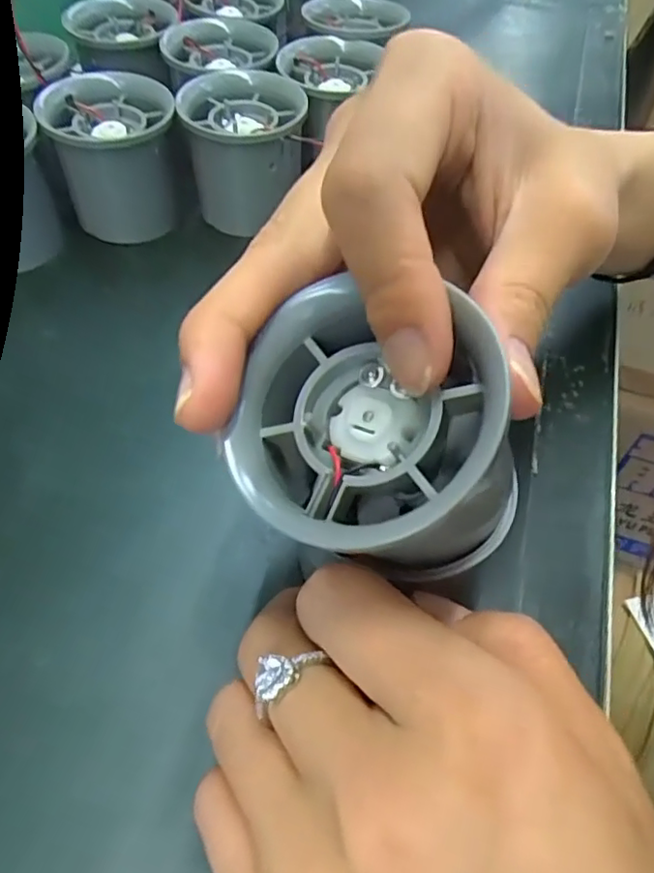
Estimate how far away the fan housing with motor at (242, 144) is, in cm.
27.9
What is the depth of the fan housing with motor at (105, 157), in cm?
27.3
